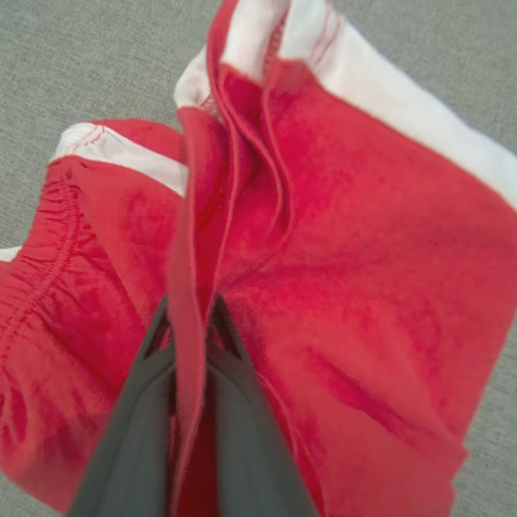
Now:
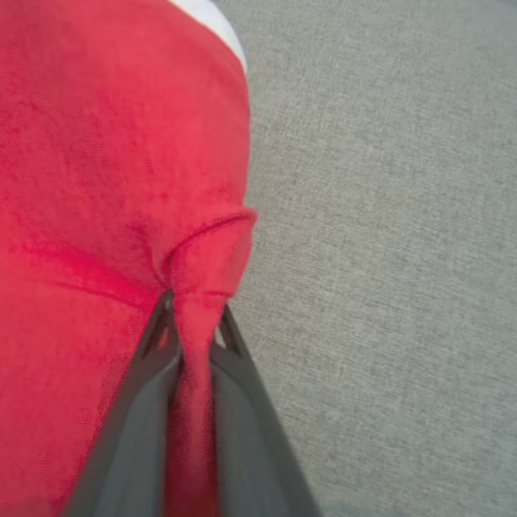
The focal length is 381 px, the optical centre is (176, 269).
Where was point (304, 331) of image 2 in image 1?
[466, 485]
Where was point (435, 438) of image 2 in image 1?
out of view
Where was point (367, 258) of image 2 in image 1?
out of view
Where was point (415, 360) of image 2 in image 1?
out of view
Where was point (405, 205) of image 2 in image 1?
out of view
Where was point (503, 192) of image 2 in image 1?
out of view
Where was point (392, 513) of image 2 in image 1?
out of view
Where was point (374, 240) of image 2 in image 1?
out of view
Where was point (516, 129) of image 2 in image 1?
out of view
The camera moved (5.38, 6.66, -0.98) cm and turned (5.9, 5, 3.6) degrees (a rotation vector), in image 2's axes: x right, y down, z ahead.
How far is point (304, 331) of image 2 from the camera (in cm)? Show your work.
Match in image 1: (466, 485)
Lens distortion: too large to triangulate
Depth by eye ≈ 15.3 cm
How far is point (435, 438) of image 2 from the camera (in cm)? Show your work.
Match in image 1: out of view, so can't triangulate
Depth by eye ≈ 14.5 cm
